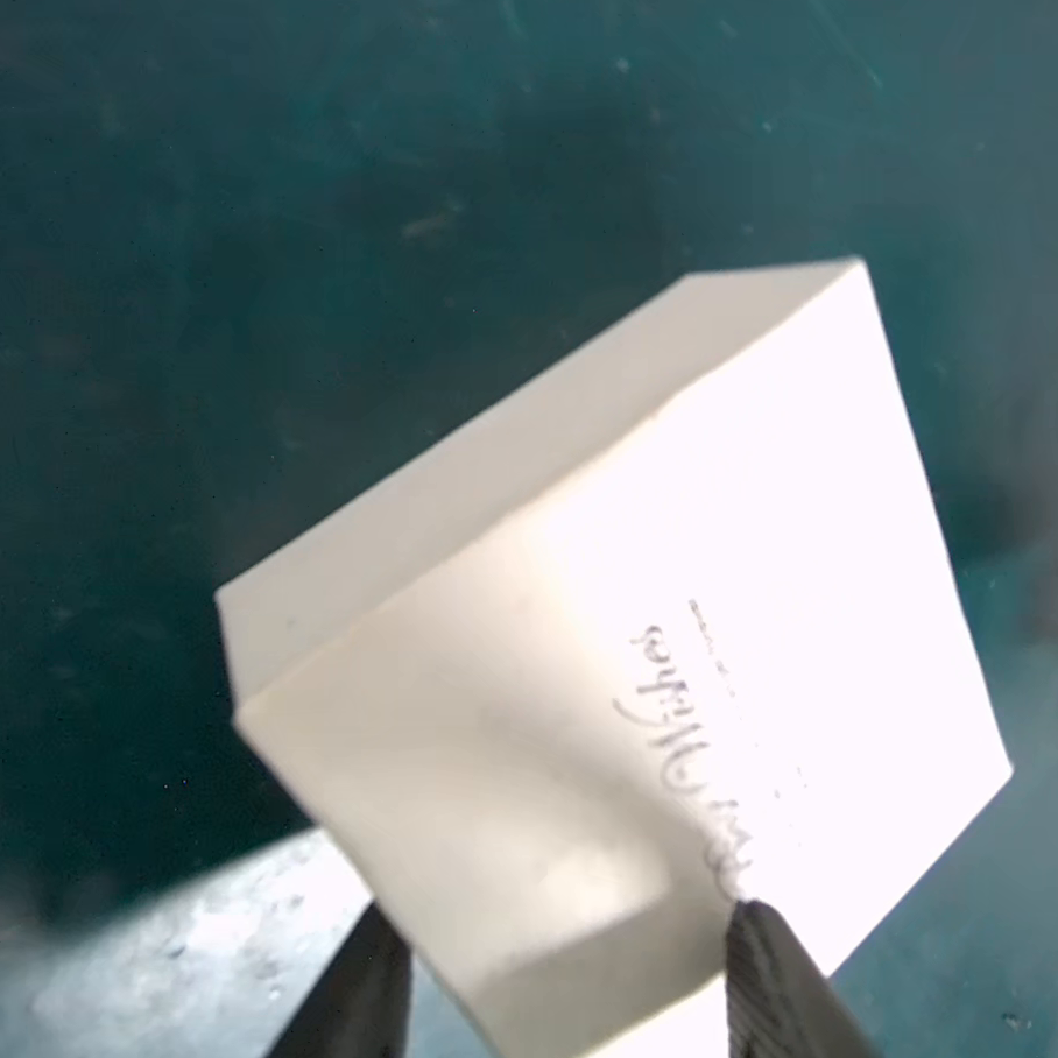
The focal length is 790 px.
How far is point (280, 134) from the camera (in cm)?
9.1
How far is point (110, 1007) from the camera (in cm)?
9.9
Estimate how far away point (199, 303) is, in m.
0.09
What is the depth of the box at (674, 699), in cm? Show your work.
Real span ~ 7.2 cm
Edges: (390, 917), (931, 502)
Span in the image = sqrt((931 - 390)**2 + (917 - 502)**2) = 682 px
Depth = focal length * real span / span in the image = 790 * 7.2 / 682 = 8.3 cm
